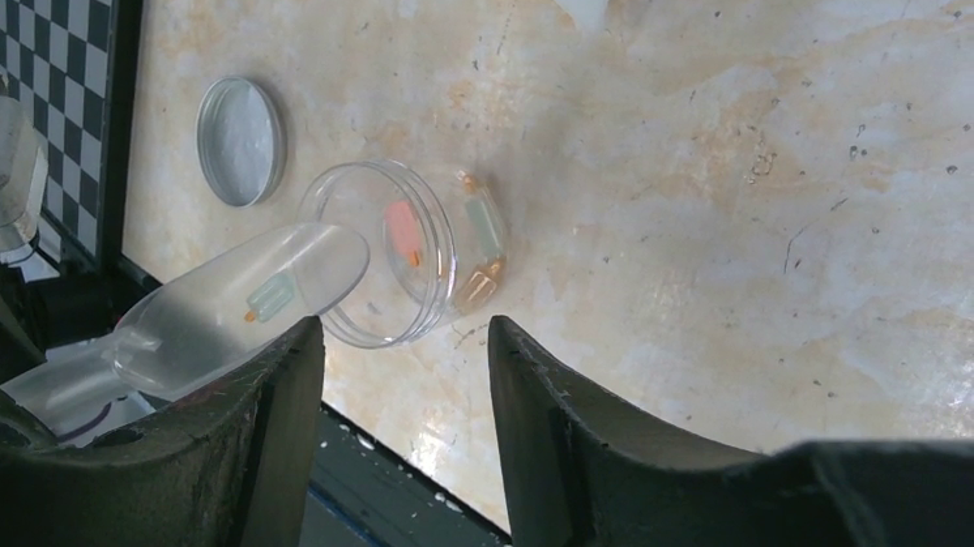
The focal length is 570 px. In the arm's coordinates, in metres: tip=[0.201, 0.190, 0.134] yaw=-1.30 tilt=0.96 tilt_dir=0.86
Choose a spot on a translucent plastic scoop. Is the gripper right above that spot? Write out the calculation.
Translucent plastic scoop: at (203, 323)
Going straight down, the gripper lands at: (586, 268)
Gap right in the image ~ -0.123 m
Gap up in the image ~ -0.023 m
Image right, in the arm's axes = (cos(yaw), sin(yaw)) = (cos(-1.30), sin(-1.30)) = (0.267, -0.964)
Image up, in the arm's axes = (-sin(yaw), cos(yaw)) = (0.964, 0.267)
Move = gap right * image right + gap up * image up = -0.123 * (0.267, -0.964) + (-0.023) * (0.964, 0.267) = (-0.055, 0.112) m
Goal = tip + move = (0.201, 0.190) + (-0.055, 0.112) = (0.146, 0.302) m
Distance to move = sqrt((-0.055)**2 + 0.112**2) = 0.125 m
Lined up (within 0.02 m)? 0.125 >= 0.02, so no
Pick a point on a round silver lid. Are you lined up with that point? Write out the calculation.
Round silver lid: at (242, 140)
Going straight down, the gripper lands at: (586, 268)
Gap right in the image ~ -0.240 m
Gap up in the image ~ 0.063 m
Image right, in the arm's axes = (cos(yaw), sin(yaw)) = (cos(-1.30), sin(-1.30)) = (0.267, -0.964)
Image up, in the arm's axes = (-sin(yaw), cos(yaw)) = (0.964, 0.267)
Move = gap right * image right + gap up * image up = -0.240 * (0.267, -0.964) + 0.063 * (0.964, 0.267) = (-0.003, 0.248) m
Goal = tip + move = (0.201, 0.190) + (-0.003, 0.248) = (0.198, 0.438) m
Distance to move = sqrt((-0.003)**2 + 0.248**2) = 0.248 m
Lined up (within 0.02 m)? 0.248 >= 0.02, so no
